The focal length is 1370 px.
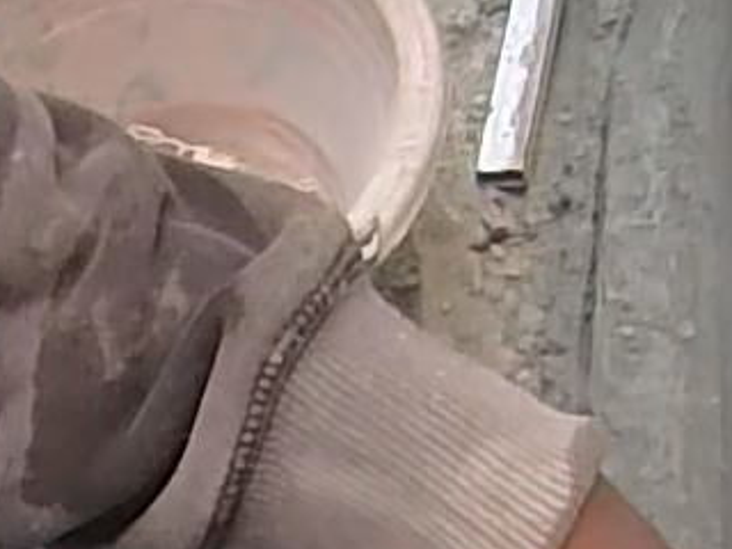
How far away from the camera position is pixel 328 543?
0.857 ft

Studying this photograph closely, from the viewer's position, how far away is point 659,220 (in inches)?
25.88

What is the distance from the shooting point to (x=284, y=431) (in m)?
0.252

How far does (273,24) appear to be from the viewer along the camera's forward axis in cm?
68.1

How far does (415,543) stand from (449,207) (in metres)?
0.475

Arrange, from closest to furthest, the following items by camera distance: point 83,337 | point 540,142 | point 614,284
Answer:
point 83,337 < point 614,284 < point 540,142

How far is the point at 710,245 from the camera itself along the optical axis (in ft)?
2.095

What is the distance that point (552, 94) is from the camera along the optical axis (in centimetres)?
76.4

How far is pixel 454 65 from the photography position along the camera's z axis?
797 mm

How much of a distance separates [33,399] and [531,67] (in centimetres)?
55.6

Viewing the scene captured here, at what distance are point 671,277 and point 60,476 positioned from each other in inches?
17.47

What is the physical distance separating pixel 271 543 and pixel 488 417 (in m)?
0.049

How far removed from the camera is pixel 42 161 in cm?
26.1

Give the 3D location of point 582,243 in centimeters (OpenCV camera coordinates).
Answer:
(11.1, -1.6, 70.0)

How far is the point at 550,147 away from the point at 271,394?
52.3cm

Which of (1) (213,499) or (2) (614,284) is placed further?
(2) (614,284)

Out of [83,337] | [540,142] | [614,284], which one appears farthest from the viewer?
[540,142]

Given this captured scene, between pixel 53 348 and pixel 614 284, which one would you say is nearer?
pixel 53 348

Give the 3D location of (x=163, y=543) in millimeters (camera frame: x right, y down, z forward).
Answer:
(-38, 50, 255)

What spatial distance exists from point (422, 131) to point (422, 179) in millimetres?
20

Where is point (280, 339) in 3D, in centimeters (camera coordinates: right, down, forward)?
(-1.5, 1.2, 24.5)

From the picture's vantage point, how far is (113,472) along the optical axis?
24.8 centimetres

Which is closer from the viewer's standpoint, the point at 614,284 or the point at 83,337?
the point at 83,337
